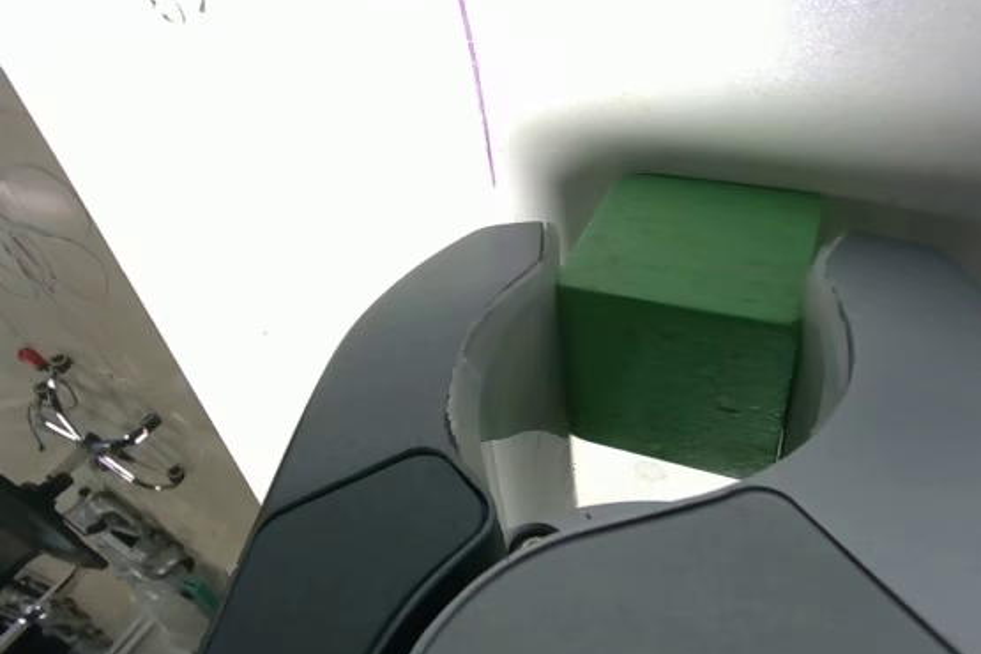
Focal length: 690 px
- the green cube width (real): 3.7cm
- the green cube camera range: 10.8cm
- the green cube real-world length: 5.3cm
